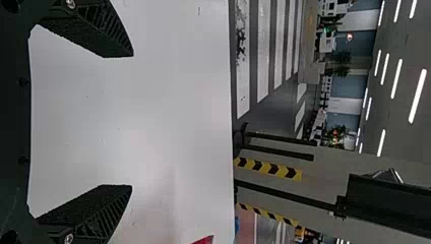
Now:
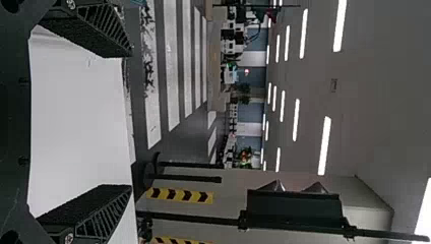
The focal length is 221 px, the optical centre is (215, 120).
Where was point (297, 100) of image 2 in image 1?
[423, 70]
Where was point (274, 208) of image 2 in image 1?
[386, 202]
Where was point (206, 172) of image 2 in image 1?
[296, 148]
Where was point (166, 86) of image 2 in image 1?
[257, 55]
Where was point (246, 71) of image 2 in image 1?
[349, 36]
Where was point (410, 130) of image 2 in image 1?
out of view
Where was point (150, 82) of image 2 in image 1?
[242, 50]
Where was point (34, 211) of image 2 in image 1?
[152, 168]
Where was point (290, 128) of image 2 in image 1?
[405, 107]
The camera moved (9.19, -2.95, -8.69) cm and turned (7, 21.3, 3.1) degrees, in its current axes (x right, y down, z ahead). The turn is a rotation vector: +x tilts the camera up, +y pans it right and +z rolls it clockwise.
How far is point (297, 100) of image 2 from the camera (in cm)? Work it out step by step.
Match in image 1: (423, 70)
Lens distortion: small
With the camera's turn undone = (423, 70) rotated by (-7, -21.3, -3.1) degrees = (300, 99)
Disparity in x = 300 - 297 = 3 px, too small to triangulate
Estimated depth ≈ 643.6 cm
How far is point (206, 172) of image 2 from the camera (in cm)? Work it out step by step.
Match in image 1: (296, 148)
Lens distortion: small
With the camera's turn undone = (296, 148) rotated by (-7, -21.3, -3.1) degrees = (213, 172)
Disparity in x = 213 - 206 = 7 px, too small to triangulate
Estimated depth ≈ 330.9 cm
